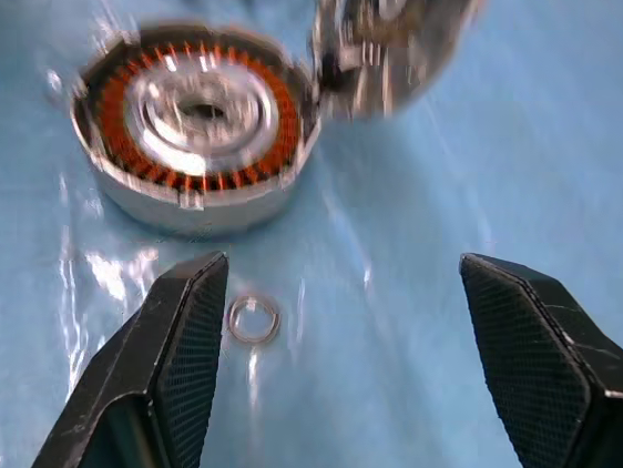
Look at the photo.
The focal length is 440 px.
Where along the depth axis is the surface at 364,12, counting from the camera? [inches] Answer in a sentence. That's 6.3 in.
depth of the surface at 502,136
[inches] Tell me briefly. Roughly 9.0 in.
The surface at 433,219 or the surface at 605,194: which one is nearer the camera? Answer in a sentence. The surface at 433,219 sits closer.
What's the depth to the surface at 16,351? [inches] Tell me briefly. Roughly 5.1 in.
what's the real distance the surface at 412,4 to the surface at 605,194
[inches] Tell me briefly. About 6.0 in, straight-line.
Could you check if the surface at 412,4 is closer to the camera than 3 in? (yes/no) No
